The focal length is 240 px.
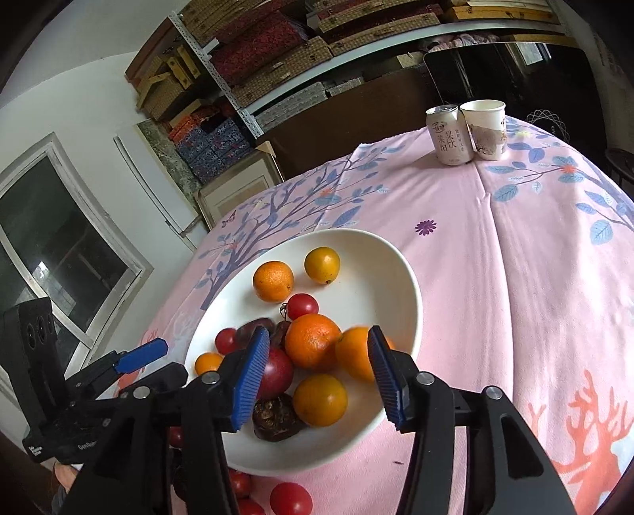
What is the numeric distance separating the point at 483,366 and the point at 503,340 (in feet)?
0.08

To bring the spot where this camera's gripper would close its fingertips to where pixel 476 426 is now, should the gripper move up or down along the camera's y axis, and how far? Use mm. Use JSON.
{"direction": "down", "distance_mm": 17}

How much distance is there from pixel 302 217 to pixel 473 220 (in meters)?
0.30

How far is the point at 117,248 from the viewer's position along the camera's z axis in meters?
1.06

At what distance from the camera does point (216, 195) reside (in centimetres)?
136.5

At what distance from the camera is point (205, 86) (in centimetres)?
111.2

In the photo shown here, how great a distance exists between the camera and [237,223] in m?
0.61

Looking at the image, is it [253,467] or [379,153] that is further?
[379,153]

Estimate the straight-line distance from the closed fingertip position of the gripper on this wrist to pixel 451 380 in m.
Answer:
0.10

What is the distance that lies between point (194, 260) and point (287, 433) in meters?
0.55

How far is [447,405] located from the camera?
0.197ft

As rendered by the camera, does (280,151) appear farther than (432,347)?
Yes

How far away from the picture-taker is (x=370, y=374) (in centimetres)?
14.1

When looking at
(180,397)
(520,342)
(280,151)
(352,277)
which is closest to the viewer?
(180,397)

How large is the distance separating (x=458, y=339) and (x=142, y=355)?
10.85 inches

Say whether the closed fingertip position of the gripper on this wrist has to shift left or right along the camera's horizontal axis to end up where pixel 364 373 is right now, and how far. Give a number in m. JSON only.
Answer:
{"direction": "right", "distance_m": 0.027}

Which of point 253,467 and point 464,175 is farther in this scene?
point 464,175

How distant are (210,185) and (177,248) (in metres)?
0.44

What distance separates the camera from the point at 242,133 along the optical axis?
121.0 centimetres

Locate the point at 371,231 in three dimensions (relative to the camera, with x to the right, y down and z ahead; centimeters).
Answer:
(6.7, -5.0, 30.3)

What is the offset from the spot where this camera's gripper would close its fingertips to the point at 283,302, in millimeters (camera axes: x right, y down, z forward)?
(-40, 0, 142)

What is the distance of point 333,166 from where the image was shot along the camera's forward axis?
1.717ft

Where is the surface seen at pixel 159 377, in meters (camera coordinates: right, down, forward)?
(-0.106, 0.071, 0.126)

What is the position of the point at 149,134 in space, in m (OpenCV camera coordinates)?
(-1.123, -0.899, 1.136)

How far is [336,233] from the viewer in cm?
26.8

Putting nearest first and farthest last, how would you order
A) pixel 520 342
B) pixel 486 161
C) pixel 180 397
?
pixel 180 397 < pixel 520 342 < pixel 486 161

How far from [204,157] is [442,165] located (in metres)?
1.51
